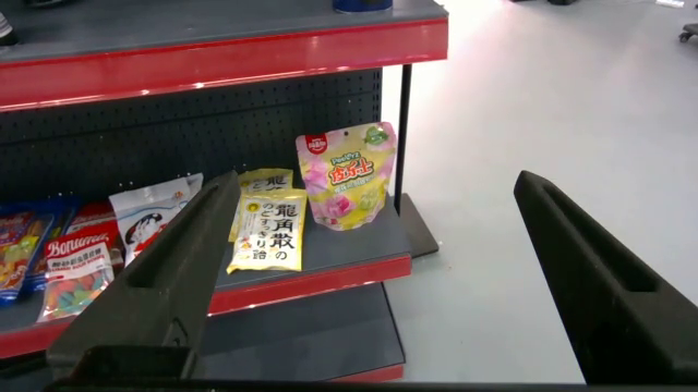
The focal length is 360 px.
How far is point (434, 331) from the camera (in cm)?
108.7
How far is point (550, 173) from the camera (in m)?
1.566
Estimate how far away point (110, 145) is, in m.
0.712
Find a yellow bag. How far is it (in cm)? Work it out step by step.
Location: (273, 217)
Edges: (239, 229), (302, 234)
Apparent size = √((302 - 239)² + (234 - 229)²) = 63 px
Physical size ≈ 11.9 cm
Distance from the camera = focal length · physical size / apparent size = 360 · 11.9 / 63 = 68.0 cm
